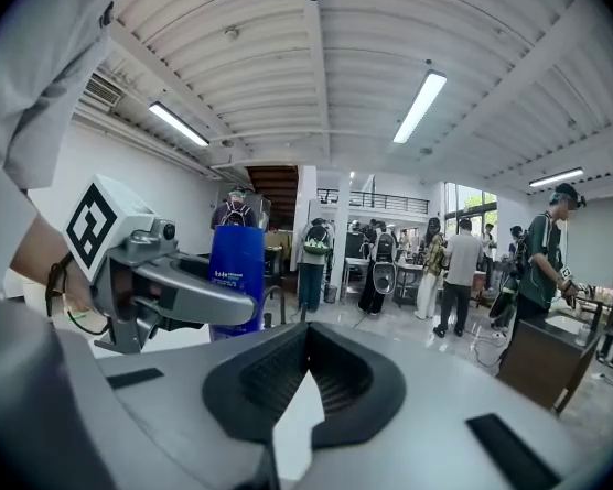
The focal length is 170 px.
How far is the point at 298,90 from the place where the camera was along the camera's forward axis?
1.607 metres

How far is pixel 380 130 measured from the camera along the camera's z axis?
2176 mm

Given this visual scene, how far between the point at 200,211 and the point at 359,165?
4216mm

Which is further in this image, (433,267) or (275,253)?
(275,253)

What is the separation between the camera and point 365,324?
2.221m

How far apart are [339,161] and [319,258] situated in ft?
6.747

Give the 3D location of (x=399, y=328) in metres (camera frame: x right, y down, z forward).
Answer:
(1.329, 1.206, 2.057)

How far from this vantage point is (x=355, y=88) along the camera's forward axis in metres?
1.471

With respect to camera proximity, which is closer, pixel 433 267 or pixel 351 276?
pixel 433 267

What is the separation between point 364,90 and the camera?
147.8cm

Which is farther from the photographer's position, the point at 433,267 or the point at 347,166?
the point at 347,166

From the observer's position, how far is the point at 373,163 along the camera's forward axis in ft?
9.864

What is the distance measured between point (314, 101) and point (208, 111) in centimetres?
158.0

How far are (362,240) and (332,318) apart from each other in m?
1.768

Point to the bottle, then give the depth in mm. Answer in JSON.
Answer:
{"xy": [238, 273], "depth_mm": 136}

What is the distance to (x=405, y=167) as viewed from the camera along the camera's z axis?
2925mm

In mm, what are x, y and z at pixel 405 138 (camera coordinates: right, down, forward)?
(1317, -1422, 1783)

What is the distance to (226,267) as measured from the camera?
0.444ft
